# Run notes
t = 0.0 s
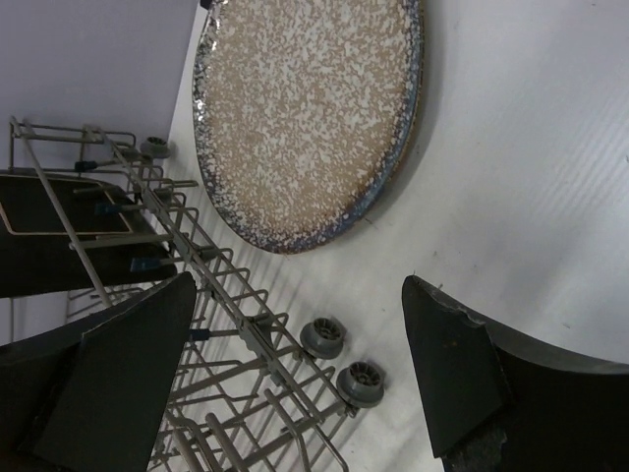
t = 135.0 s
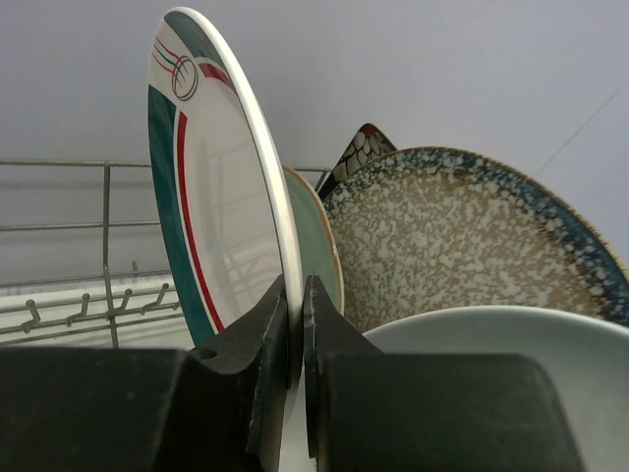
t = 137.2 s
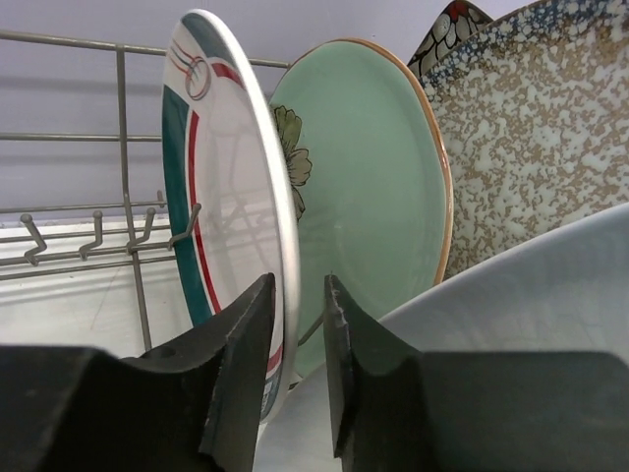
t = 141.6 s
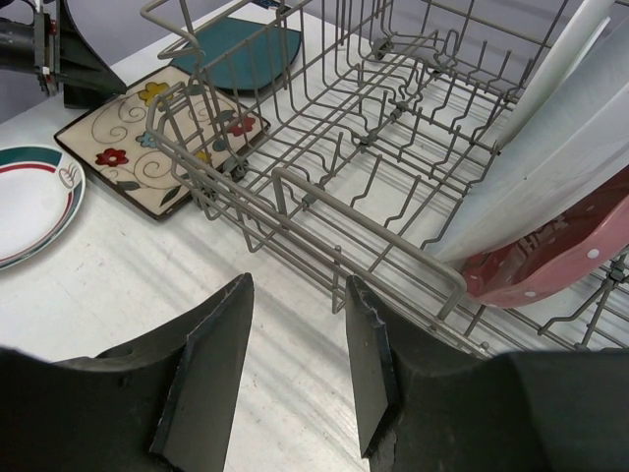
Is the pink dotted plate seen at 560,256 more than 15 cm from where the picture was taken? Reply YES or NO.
YES
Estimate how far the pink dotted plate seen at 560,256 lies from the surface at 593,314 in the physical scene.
I'd say 19.5 cm.
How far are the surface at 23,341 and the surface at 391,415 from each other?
Close to 45.0 cm.
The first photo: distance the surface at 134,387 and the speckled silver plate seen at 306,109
Just about 26.3 cm.
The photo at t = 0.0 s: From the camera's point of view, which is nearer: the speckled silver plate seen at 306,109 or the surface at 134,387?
Closer: the surface at 134,387
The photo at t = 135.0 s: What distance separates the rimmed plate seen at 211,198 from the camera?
Roughly 22.5 cm.
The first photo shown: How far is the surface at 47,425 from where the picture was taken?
I'd estimate 6.6 cm.
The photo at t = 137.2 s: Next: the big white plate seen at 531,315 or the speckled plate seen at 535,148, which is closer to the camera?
the big white plate
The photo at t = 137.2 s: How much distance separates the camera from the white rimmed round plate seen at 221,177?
It's about 21.6 cm away.
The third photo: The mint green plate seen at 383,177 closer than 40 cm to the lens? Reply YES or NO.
YES
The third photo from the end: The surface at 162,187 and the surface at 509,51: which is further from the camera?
The surface at 509,51 lies farther out.
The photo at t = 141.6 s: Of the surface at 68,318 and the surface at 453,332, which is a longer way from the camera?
The surface at 68,318 is further.
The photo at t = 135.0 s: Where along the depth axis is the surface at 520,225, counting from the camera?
Looks like 20.2 cm.
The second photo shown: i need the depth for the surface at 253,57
28.4 cm from the camera.
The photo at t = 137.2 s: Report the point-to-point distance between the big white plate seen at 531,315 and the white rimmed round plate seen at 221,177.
I get 16.9 cm.
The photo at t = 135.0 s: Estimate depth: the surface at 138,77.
Around 25.8 cm.
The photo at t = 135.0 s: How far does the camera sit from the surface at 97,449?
The camera is 3.0 cm from the surface at 97,449.
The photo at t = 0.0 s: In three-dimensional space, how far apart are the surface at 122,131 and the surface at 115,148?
Best guess: 5.6 cm.
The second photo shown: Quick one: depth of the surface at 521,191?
The camera is 19.7 cm from the surface at 521,191.
